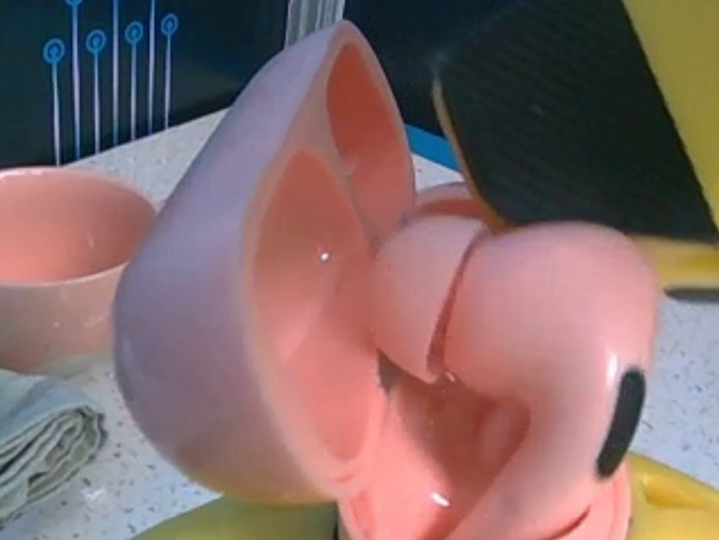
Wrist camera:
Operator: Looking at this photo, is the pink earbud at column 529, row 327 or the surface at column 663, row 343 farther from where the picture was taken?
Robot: I'd go with the surface at column 663, row 343.
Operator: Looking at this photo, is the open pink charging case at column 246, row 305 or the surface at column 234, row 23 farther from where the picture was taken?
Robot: I'd go with the surface at column 234, row 23.
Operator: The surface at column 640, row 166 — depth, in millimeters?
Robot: Somewhere near 72 millimeters.
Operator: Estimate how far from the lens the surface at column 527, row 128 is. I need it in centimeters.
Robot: 7.1 centimeters.
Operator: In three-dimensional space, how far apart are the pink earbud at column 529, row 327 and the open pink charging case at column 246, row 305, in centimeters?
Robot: The distance is about 2.2 centimeters.
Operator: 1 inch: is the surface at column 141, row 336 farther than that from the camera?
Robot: Yes.
